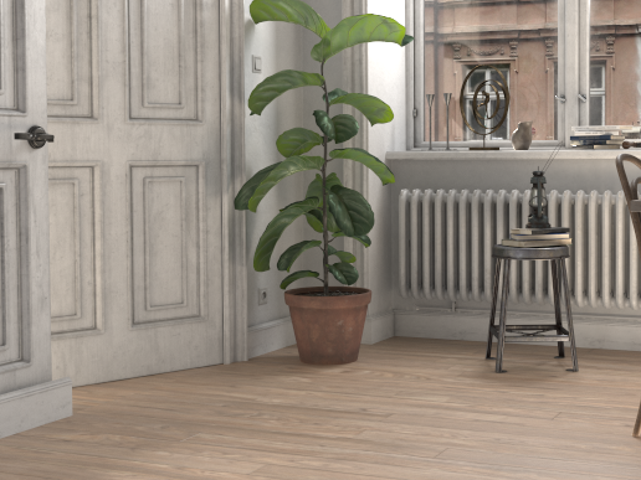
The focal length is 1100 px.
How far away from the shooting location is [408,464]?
10.7ft

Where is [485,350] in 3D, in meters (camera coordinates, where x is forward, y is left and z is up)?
(5.16, -0.77, -0.52)

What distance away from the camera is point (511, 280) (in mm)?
5146

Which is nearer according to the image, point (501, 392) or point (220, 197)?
point (501, 392)

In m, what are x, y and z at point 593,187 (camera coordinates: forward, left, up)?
(5.11, -1.29, 0.25)

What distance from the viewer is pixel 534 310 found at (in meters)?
5.29

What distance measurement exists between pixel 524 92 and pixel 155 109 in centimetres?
190

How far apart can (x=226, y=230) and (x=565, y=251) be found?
1485 mm

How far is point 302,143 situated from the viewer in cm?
506

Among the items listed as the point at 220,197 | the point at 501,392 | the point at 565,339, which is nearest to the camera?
the point at 501,392

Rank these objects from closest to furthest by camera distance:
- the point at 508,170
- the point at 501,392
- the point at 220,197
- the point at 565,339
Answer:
1. the point at 501,392
2. the point at 565,339
3. the point at 220,197
4. the point at 508,170

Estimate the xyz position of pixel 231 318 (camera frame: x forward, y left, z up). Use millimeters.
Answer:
(4977, 390, -347)

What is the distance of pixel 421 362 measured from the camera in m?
4.88

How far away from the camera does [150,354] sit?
4.73 m

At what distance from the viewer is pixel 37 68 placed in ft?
12.8

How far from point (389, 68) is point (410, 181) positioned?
0.58 metres

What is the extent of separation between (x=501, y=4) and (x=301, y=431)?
2.74 metres

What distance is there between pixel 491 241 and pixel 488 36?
1094mm

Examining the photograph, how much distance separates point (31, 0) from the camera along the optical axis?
385 centimetres

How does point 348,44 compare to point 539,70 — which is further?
point 539,70

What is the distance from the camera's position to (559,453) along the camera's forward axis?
3.35m

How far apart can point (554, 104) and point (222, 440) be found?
267cm
